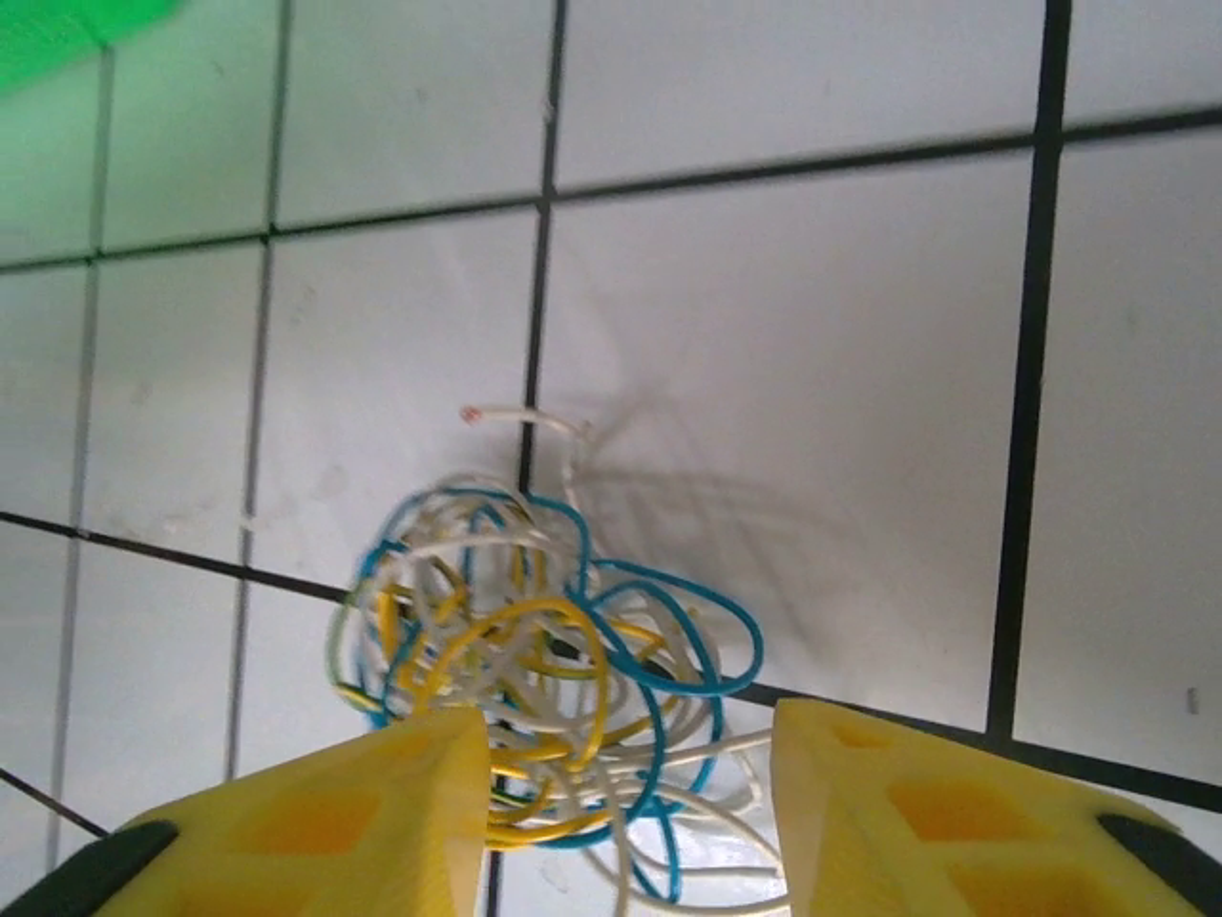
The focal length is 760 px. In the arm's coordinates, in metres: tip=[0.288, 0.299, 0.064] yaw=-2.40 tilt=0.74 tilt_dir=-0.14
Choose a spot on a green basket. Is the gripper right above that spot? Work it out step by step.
Green basket: at (44, 33)
Going straight down, the gripper lands at: (777, 668)
Offset right in the image ≈ -0.231 m
Offset up in the image ≈ 0.193 m
Image right, in the arm's axes = (cos(yaw), sin(yaw)) = (cos(-2.40), sin(-2.40)) = (-0.737, -0.675)
Image up, in the arm's axes = (-sin(yaw), cos(yaw)) = (0.675, -0.737)
Move = offset right × image right + offset up × image up = -0.231 × (-0.737, -0.675) + 0.193 × (0.675, -0.737) = (0.301, 0.014) m
Target = tip + move = (0.288, 0.299) + (0.301, 0.014) = (0.589, 0.313) m
Distance to move = √(0.301² + 0.014²) = 0.301 m
Lined up (within 0.02 m)? 0.301 ≥ 0.02, so no
